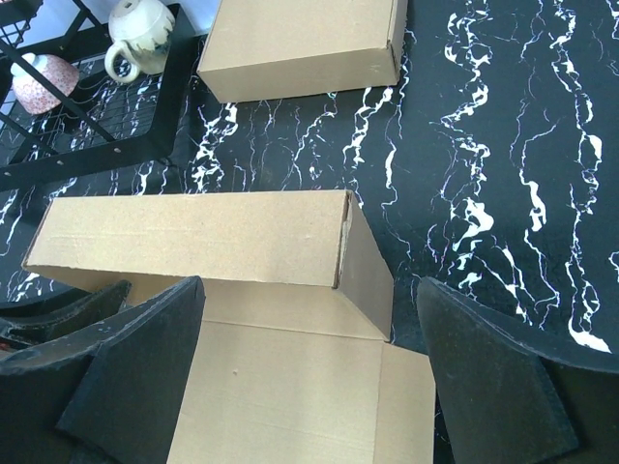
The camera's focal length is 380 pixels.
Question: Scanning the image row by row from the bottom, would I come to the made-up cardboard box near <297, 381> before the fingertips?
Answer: yes

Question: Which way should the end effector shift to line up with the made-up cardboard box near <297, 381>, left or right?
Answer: left

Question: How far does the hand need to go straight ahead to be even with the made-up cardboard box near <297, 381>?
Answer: 0.049 m

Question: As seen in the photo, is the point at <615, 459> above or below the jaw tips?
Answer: below

